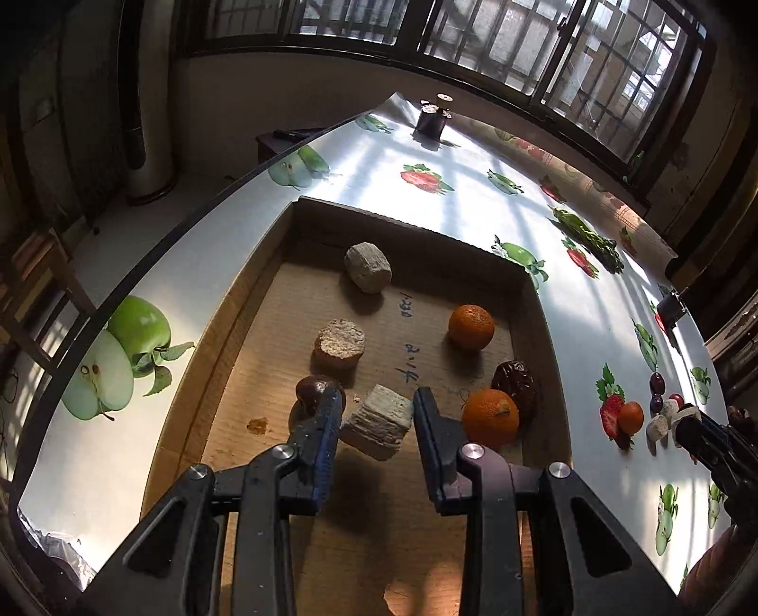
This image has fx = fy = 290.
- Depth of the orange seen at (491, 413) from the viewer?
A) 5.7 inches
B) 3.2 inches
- A)
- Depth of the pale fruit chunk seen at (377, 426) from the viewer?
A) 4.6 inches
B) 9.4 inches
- A)
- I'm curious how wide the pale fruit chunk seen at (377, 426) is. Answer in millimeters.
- 23 millimeters
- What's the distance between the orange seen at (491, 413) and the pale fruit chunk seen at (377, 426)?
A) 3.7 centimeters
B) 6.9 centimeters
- B)
